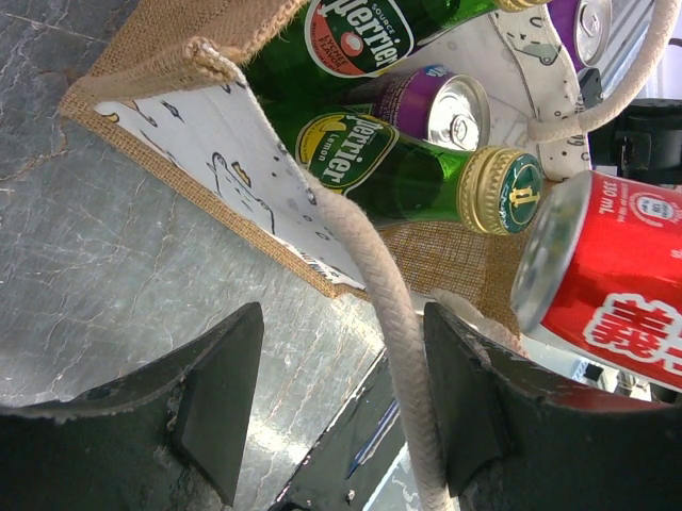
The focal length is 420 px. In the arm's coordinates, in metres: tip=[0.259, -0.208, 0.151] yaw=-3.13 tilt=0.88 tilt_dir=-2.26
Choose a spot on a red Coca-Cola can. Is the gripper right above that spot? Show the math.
Red Coca-Cola can: at (598, 290)
Spot straight below the gripper: (202, 242)
Gap right in the picture ~ 0.049 m
Gap up in the picture ~ 0.013 m (measured in the arm's xy plane; from this camera angle, the point appears below the landing spot)
Picture right, in the arm's axes = (cos(yaw), sin(yaw)) = (cos(-3.13), sin(-3.13)) = (-1.000, -0.012)
Picture up, in the arm's axes = (-sin(yaw), cos(yaw)) = (0.012, -1.000)
Move = gap right * picture right + gap up * picture up = 0.049 * (-1.000, -0.012) + 0.013 * (0.012, -1.000) = (-0.049, -0.014) m
Goal = tip + move = (0.259, -0.208) + (-0.049, -0.014) = (0.210, -0.222) m
Distance to move = sqrt((-0.049)**2 + (-0.014)**2) = 0.051 m
Lined up (within 0.02 m)? 0.051 >= 0.02, so no
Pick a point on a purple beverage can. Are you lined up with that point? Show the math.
Purple beverage can: at (437, 105)
Spot straight below the gripper: (202, 242)
Gap right in the picture ~ 0.080 m
Gap up in the picture ~ 0.075 m
Picture right, in the arm's axes = (cos(yaw), sin(yaw)) = (cos(-3.13), sin(-3.13)) = (-1.000, -0.012)
Picture up, in the arm's axes = (-sin(yaw), cos(yaw)) = (0.012, -1.000)
Move = gap right * picture right + gap up * picture up = 0.080 * (-1.000, -0.012) + 0.075 * (0.012, -1.000) = (-0.079, -0.076) m
Goal = tip + move = (0.259, -0.208) + (-0.079, -0.076) = (0.180, -0.284) m
Distance to move = sqrt((-0.079)**2 + (-0.076)**2) = 0.110 m
Lined up (within 0.02 m)? 0.110 >= 0.02, so no
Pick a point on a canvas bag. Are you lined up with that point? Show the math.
Canvas bag: at (195, 141)
Spot straight below the gripper: (202, 242)
Gap right in the picture ~ -0.033 m
Gap up in the picture ~ 0.058 m
Picture right, in the arm's axes = (cos(yaw), sin(yaw)) = (cos(-3.13), sin(-3.13)) = (-1.000, -0.012)
Picture up, in the arm's axes = (-sin(yaw), cos(yaw)) = (0.012, -1.000)
Move = gap right * picture right + gap up * picture up = -0.033 * (-1.000, -0.012) + 0.058 * (0.012, -1.000) = (0.034, -0.058) m
Goal = tip + move = (0.259, -0.208) + (0.034, -0.058) = (0.293, -0.266) m
Distance to move = sqrt(0.034**2 + (-0.058)**2) = 0.067 m
Lined up (within 0.02 m)? 0.067 >= 0.02, so no
